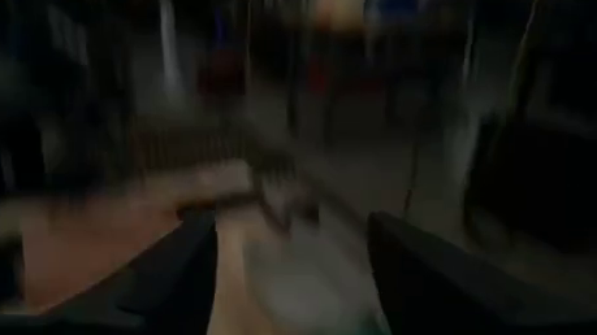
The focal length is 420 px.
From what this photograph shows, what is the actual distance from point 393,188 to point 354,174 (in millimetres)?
270

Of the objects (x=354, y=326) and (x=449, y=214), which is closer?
(x=354, y=326)

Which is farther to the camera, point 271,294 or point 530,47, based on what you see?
point 530,47

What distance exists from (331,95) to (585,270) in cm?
171.7

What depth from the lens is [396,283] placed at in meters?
0.093

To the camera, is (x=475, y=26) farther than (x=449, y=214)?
Yes

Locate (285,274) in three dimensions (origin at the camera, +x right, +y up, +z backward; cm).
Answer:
(-2.2, -17.0, -67.9)

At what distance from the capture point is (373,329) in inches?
22.43

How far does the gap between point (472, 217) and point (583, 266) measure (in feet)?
1.771

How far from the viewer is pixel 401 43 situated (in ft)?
10.084

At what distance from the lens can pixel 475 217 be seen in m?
2.493

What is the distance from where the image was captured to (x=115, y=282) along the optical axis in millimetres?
65

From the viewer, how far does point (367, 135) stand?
3.351 metres

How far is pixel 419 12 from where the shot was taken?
299.0cm

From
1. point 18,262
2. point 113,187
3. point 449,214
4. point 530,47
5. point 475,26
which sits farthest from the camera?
point 475,26

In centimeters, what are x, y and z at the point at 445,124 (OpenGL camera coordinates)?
(107.5, 32.4, -322.4)

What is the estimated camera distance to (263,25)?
348.1 cm

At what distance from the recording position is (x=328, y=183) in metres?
2.651

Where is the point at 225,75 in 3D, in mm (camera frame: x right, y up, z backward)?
(-617, 771, -3497)

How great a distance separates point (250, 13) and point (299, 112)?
93.6 cm

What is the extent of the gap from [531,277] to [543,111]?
1068 millimetres

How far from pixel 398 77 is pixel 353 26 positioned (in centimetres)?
60.1

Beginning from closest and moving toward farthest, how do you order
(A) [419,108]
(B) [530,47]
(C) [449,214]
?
(C) [449,214], (B) [530,47], (A) [419,108]
